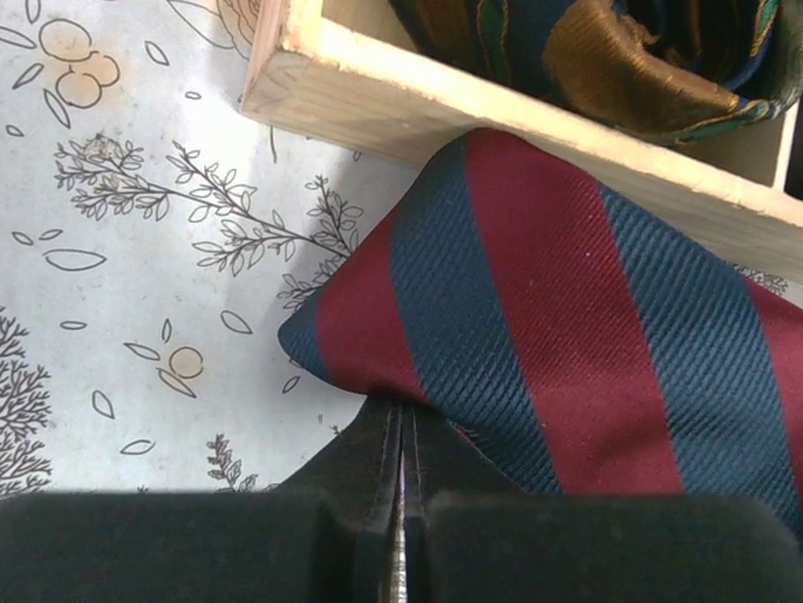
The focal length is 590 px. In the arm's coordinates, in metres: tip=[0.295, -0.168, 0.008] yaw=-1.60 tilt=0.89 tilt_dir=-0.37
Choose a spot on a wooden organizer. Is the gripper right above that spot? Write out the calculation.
Wooden organizer: at (345, 85)
Where the gripper would land: (406, 385)
Error right in the picture ≈ -0.026 m
Error up in the picture ≈ 0.060 m
Picture right, in the arm's axes = (cos(yaw), sin(yaw)) = (cos(-1.60), sin(-1.60)) = (-0.029, -1.000)
Picture up, in the arm's axes = (-sin(yaw), cos(yaw)) = (1.000, -0.029)
Move = error right × picture right + error up × picture up = -0.026 × (-0.029, -1.000) + 0.060 × (1.000, -0.029) = (0.061, 0.024) m
Target = tip + move = (0.295, -0.168) + (0.061, 0.024) = (0.356, -0.144) m
Distance to move = √(0.061² + 0.024²) = 0.066 m
Lined up (within 0.02 m)? 0.066 ≥ 0.02, so no
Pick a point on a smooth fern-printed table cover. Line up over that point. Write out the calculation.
Smooth fern-printed table cover: at (89, 232)
Where the gripper would land: (406, 385)
Error right in the picture ≈ -0.070 m
Error up in the picture ≈ 0.037 m
Picture right, in the arm's axes = (cos(yaw), sin(yaw)) = (cos(-1.60), sin(-1.60)) = (-0.029, -1.000)
Picture up, in the arm's axes = (-sin(yaw), cos(yaw)) = (1.000, -0.029)
Move = error right × picture right + error up × picture up = -0.070 × (-0.029, -1.000) + 0.037 × (1.000, -0.029) = (0.039, 0.069) m
Target = tip + move = (0.295, -0.168) + (0.039, 0.069) = (0.334, -0.099) m
Distance to move = √(0.039² + 0.069²) = 0.079 m
Lined up already (within 0.02 m)? 0.079 ≥ 0.02, so no
